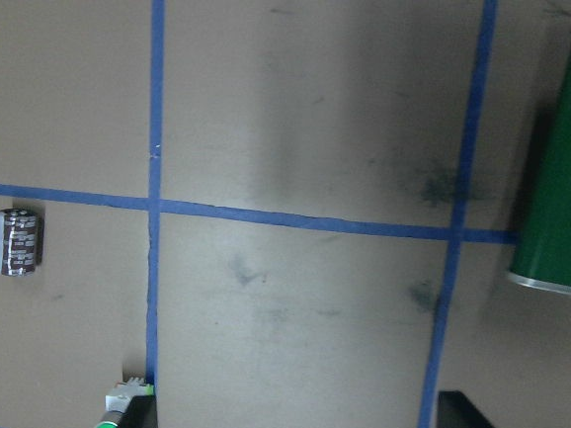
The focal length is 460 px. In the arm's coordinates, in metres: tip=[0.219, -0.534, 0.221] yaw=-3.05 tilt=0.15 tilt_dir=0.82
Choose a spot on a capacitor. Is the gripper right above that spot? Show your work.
Capacitor: at (16, 231)
Going straight down, the gripper lands at: (303, 253)
Gap right in the image ≈ -0.229 m
Gap up in the image ≈ 0.021 m
Image right, in the arm's axes = (cos(yaw), sin(yaw)) = (cos(-3.05), sin(-3.05)) = (-0.996, -0.091)
Image up, in the arm's axes = (-sin(yaw), cos(yaw)) = (0.091, -0.996)
Move = gap right * image right + gap up * image up = -0.229 * (-0.996, -0.091) + 0.021 * (0.091, -0.996) = (0.230, 0.000) m
New position = tip + move = (0.219, -0.534) + (0.230, 0.000) = (0.449, -0.534) m
Length of the move = sqrt(0.230^2 + 0.000^2) = 0.230 m
Lined up (within 0.02 m)? 0.230 >= 0.02, so no
